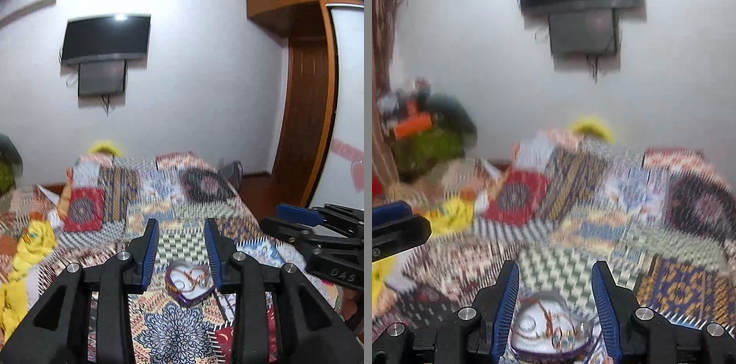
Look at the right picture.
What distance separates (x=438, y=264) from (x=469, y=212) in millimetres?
376

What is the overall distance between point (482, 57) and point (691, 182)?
154.7 cm

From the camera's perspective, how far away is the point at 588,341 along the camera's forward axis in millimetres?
235

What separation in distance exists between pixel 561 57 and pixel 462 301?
4.720 ft

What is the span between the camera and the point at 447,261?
0.396 m

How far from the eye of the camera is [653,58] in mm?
1186

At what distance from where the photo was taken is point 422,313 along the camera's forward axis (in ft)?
0.920

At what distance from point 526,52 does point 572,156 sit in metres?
1.022

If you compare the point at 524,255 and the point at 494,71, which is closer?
the point at 524,255

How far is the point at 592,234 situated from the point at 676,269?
20.9 centimetres

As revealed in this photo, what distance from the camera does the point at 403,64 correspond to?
1.731 m

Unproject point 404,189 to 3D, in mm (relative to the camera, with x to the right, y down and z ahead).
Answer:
(-723, 17, 1009)

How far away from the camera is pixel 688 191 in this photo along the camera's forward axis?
2.152 ft

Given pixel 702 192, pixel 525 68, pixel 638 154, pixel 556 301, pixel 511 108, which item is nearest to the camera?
pixel 556 301

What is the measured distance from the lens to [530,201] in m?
0.700

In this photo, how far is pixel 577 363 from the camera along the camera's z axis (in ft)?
0.746

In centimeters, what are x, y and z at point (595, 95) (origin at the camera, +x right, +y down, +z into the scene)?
(25.3, -54.0, 141.7)

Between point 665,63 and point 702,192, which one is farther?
point 665,63

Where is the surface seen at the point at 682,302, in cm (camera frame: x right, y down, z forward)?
(19.7, 17.6, 29.4)

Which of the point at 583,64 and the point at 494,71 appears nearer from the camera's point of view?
the point at 583,64

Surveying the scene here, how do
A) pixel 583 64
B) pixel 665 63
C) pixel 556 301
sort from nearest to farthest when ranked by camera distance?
pixel 556 301, pixel 665 63, pixel 583 64

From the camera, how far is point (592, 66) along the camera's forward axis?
1.335 m

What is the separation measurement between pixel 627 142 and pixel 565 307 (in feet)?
4.442
